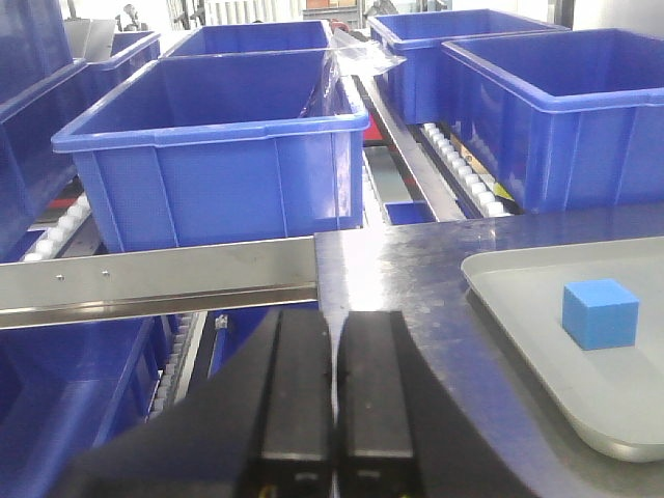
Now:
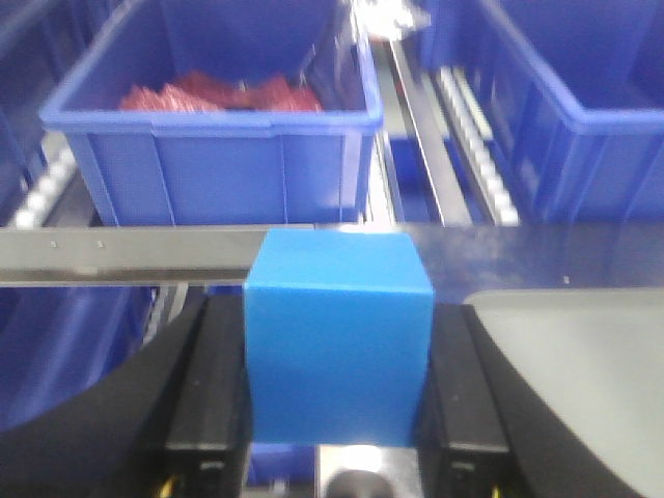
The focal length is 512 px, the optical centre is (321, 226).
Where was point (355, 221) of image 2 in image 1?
[353, 228]
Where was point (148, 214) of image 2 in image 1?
[152, 237]
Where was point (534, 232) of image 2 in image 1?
[530, 219]
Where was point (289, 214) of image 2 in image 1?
[289, 227]
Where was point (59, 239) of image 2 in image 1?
[63, 269]
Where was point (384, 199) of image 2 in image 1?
[381, 218]
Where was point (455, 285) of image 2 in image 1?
[455, 260]
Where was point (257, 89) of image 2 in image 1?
hidden
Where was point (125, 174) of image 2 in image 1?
[129, 195]
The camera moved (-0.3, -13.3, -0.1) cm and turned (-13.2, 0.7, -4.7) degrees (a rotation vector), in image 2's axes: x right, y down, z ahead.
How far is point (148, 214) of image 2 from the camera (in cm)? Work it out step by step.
Same point in image 1: (152, 237)
Lens distortion: small
Without the rotation = (152, 237) rotated by (13.2, -0.7, 4.7) degrees = (145, 103)
Shift in y = 103 - 214 = -111 px
Pixels from centre = 103 - 226 = -123 px
Depth = (focal length * move down - pixels from centre * move ahead) / shift = (512 * (-13.3) - (-123) * (-0.1)) / (-111) = (-6809.6 - 12.3) / (-111) = -6821.9 / (-111) = 61.5 cm
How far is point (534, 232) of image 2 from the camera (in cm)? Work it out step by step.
Same point in image 1: (530, 219)
Lens distortion: small
Without the rotation = (530, 219) rotated by (13.2, -0.7, 4.7) degrees = (533, 117)
Shift in y = 117 - 232 = -115 px
Pixels from centre = 117 - 226 = -109 px
Depth = (focal length * move down - pixels from centre * move ahead) / shift = (512 * (-13.3) - (-109) * (-0.1)) / (-115) = (-6809.6 - 10.9) / (-115) = -6820.5 / (-115) = 59.3 cm
